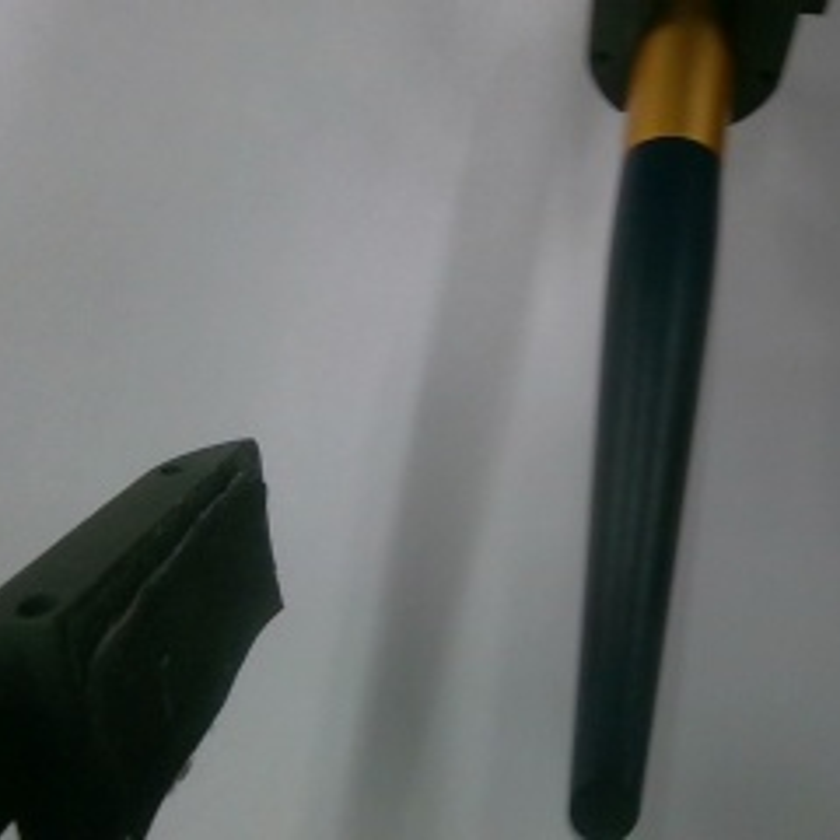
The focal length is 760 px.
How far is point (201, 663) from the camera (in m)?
0.076
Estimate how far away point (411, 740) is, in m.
0.143
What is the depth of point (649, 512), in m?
0.105
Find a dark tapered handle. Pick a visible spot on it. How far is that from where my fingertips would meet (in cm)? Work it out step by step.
Where the fingertips would meet: at (597, 470), depth ~ 11.4 cm
Dark tapered handle: at (670, 183), depth ~ 11.3 cm
Ahead = object depth - fingertip depth = 11.3 - 11.4 = -0.1 cm
Right of the fingertips ~ 1.1 cm
Down from the fingertips ~ -4.3 cm
Straight-line distance = sqrt(ahead**2 + right**2 + down**2) = sqrt((-0.1)**2 + 1.1**2 + (-4.3)**2) = 4.4 cm
